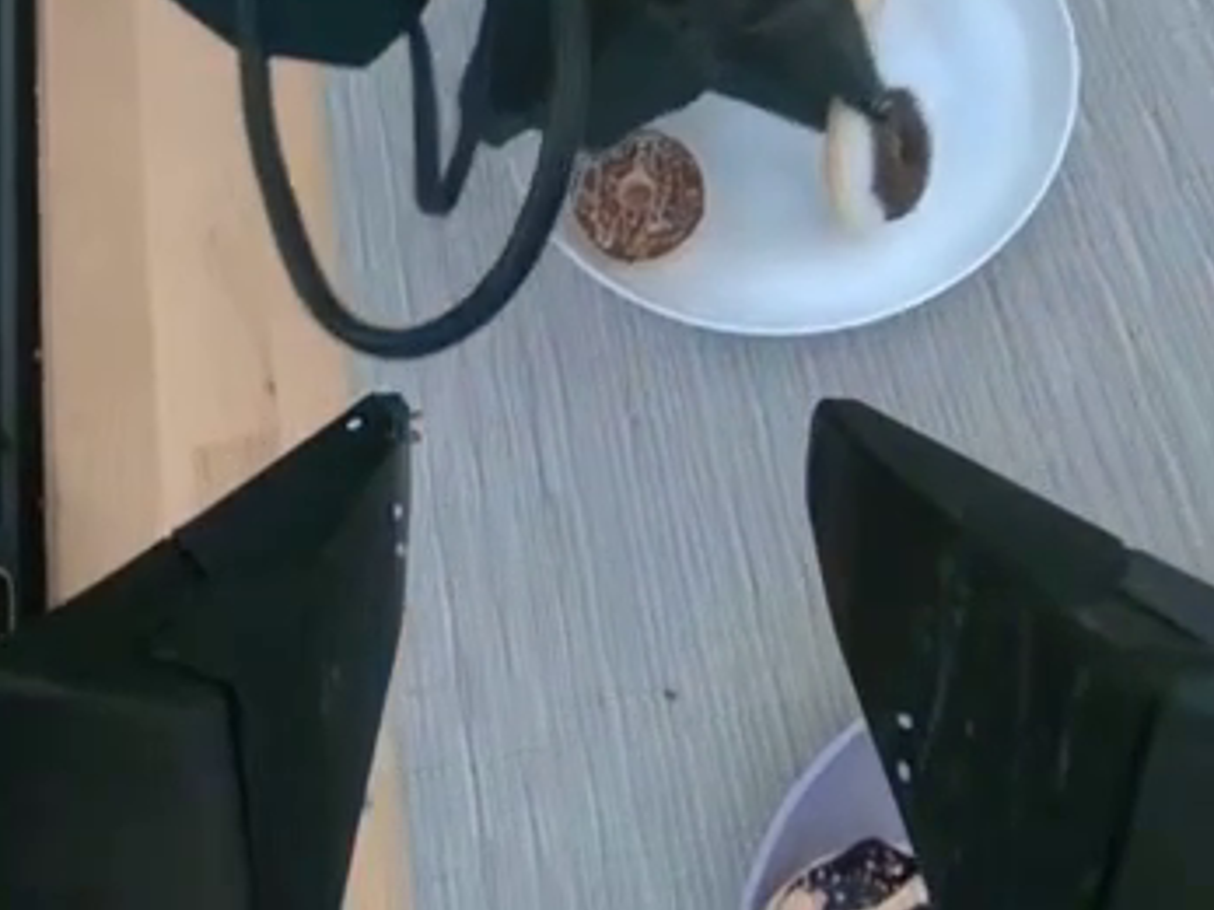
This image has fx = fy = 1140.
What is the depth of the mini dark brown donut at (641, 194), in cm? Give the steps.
True span: about 4.5 cm
Edges: (587, 233), (697, 164)
Span in pixels = sqrt((697 - 587)^2 + (233 - 164)^2) = 130 px
Depth = focal length * true span / span in pixels = 1140 * 4.5 / 130 = 39.5 cm
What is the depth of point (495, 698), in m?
0.367
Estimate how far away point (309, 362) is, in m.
0.420
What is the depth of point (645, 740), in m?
0.353
